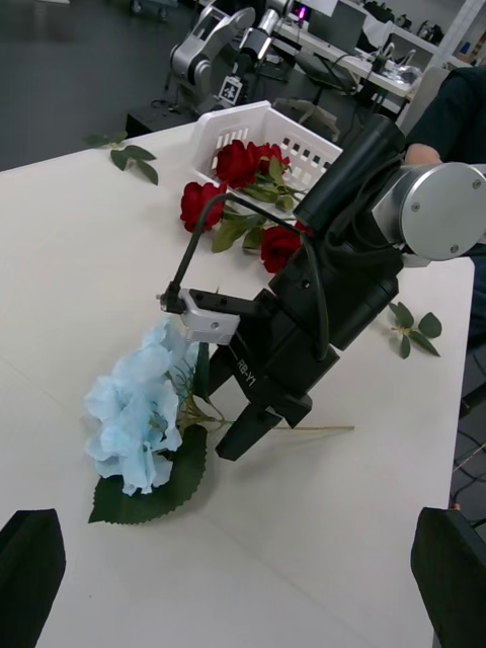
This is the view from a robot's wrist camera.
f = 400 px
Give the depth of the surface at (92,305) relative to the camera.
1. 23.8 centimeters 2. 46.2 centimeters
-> 2
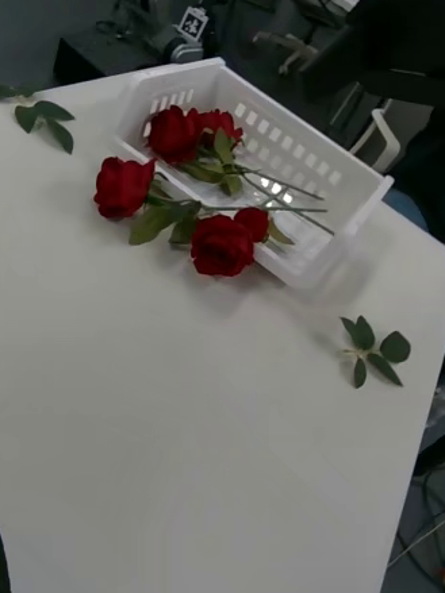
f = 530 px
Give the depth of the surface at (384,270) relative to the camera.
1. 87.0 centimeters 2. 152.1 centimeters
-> 1
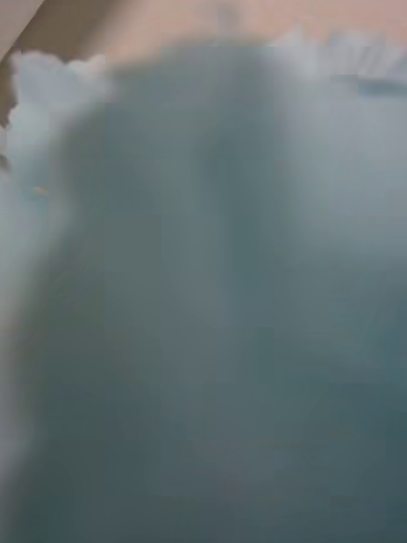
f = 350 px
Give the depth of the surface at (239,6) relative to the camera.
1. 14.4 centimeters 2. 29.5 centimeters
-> 1
